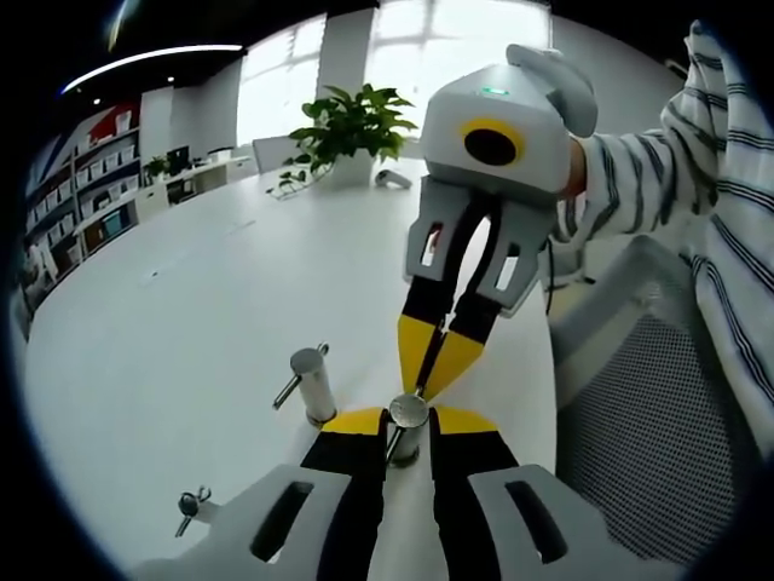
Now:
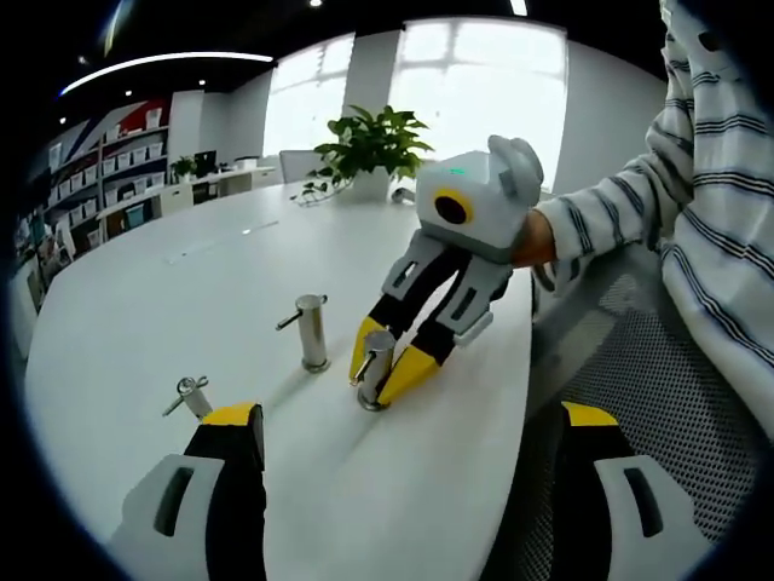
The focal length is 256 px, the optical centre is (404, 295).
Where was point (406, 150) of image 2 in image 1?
[389, 130]
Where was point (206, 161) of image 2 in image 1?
[179, 158]
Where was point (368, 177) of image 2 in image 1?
[349, 161]
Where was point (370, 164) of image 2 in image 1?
[351, 147]
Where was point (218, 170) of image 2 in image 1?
[192, 165]
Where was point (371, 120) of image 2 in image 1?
[350, 100]
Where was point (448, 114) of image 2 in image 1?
[426, 91]
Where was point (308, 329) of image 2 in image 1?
[311, 388]
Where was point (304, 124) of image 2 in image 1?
[276, 110]
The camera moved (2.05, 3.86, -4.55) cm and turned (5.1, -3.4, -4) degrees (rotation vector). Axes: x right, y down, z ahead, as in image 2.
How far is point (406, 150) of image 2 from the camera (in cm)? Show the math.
Match in image 1: (389, 130)
Lens distortion: too large to triangulate
Estimated depth ~ 81.4 cm
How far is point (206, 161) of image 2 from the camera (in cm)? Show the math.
Match in image 1: (179, 158)
Lens distortion: too large to triangulate
Estimated depth ~ 234.1 cm
